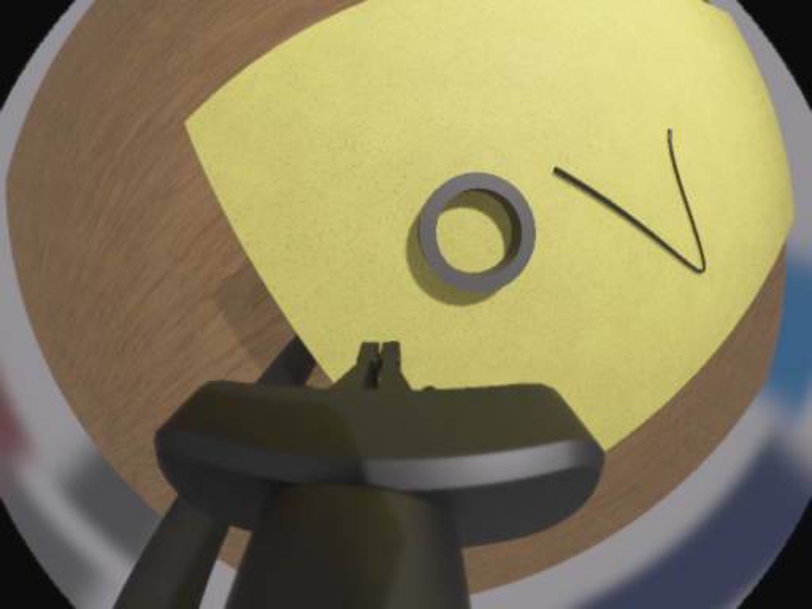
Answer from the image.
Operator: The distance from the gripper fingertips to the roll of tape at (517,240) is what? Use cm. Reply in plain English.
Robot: 17.3 cm away.
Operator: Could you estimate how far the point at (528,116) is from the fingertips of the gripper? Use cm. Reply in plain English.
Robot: 26.0 cm in a straight line.
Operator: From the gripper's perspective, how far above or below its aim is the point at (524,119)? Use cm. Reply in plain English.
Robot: Go 16.9 cm up.
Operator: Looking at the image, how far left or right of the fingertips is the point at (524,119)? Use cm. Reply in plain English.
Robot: 12.8 cm right or so.
